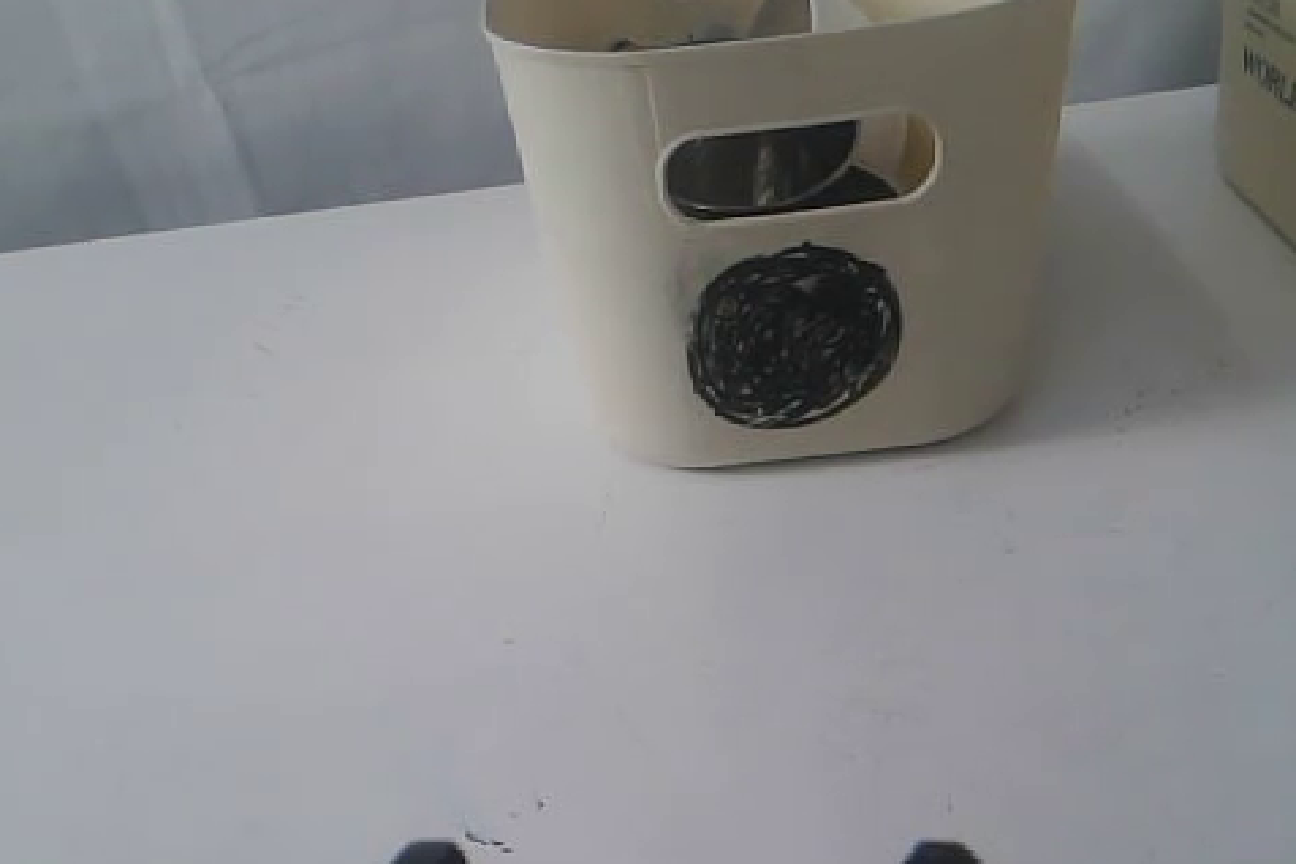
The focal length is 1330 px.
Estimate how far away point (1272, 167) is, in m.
0.531
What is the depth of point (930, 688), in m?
0.357
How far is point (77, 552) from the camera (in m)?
0.456
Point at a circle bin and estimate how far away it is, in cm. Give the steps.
Location: (830, 321)
Endpoints: (539, 228), (1041, 228)
Apparent size = 1041 - 539 = 502 px
Actual size ≈ 15.3 cm
Depth = focal length * actual size / apparent size = 1330 * 15.3 / 502 = 40.5 cm
